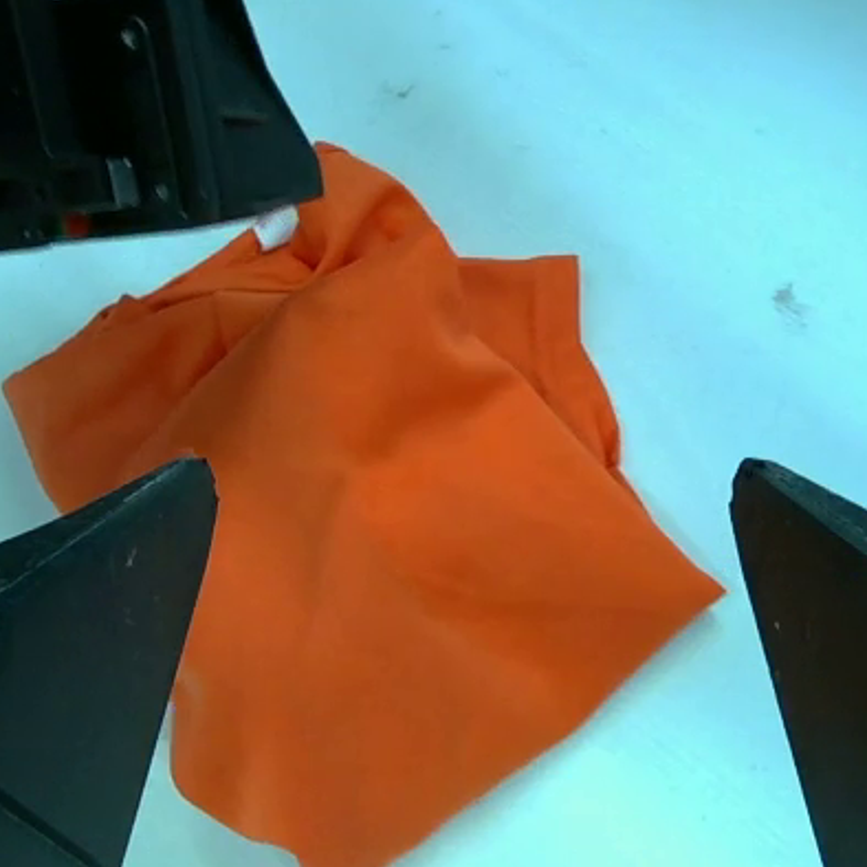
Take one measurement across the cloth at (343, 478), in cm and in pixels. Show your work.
Real size ~ 20.7 cm
Edges: (193, 270), (540, 750)
Apparent size = sqrt((540 - 193)**2 + (750 - 270)**2) = 592 px
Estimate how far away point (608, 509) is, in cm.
28.1
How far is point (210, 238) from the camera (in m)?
0.356
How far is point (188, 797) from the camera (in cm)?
24.7
